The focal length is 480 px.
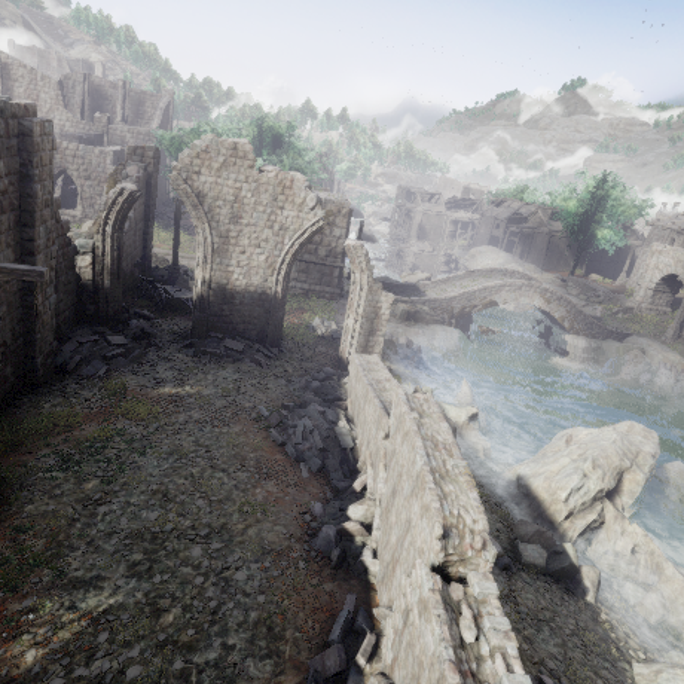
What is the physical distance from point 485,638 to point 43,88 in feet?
204

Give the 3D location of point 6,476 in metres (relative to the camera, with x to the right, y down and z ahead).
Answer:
(-6.52, 2.61, 10.18)

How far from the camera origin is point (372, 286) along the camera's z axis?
19.2m

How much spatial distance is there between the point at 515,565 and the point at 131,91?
66870 mm

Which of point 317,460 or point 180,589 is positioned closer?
point 180,589

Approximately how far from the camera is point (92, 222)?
55.6ft

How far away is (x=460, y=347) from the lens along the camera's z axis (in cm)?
3061

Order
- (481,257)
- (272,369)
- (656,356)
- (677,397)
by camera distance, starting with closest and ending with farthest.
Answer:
1. (272,369)
2. (677,397)
3. (656,356)
4. (481,257)

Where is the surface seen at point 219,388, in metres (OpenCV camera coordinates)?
(-3.82, 1.45, 15.65)

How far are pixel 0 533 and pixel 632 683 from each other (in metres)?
11.8

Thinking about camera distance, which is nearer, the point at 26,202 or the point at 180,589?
the point at 180,589

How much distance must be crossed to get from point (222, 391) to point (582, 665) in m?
11.4

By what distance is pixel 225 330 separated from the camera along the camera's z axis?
1910 cm

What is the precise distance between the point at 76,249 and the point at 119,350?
11.9 feet

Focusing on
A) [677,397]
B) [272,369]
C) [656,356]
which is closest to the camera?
[272,369]

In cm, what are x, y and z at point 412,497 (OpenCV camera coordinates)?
(117, 250, 777)

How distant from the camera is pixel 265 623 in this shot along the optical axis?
7.86 metres

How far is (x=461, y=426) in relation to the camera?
18.5 m

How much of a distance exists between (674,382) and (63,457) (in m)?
33.5

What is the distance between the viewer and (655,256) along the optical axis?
128 feet

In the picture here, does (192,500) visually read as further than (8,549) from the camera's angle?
Yes

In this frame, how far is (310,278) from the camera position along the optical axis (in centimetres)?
2951

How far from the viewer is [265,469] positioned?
11.9 metres
